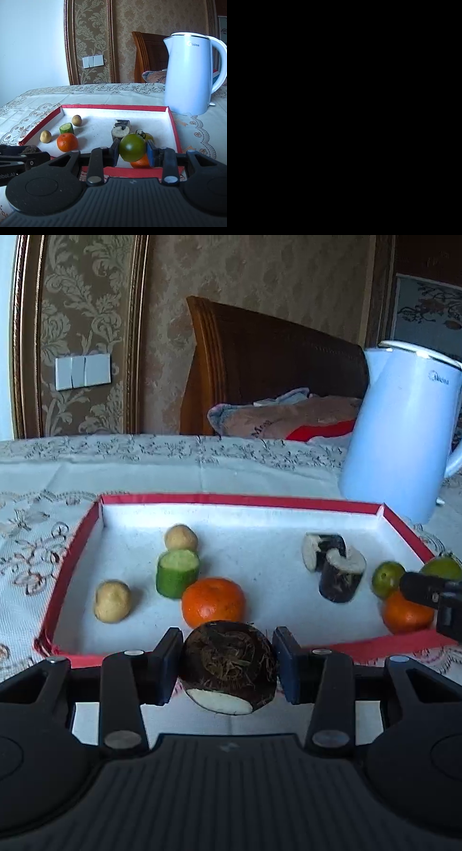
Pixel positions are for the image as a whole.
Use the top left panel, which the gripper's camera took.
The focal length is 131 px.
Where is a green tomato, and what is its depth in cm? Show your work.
Position in the image: (132, 147)
Edge pixels: (132, 132), (132, 162)
Apparent span = 162 - 132 = 30 px
Real span: about 3.1 cm
Distance = focal length * real span / apparent span = 131 * 3.1 / 30 = 13.5 cm
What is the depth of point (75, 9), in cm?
70.3
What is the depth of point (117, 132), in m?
0.238
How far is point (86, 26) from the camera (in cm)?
82.3
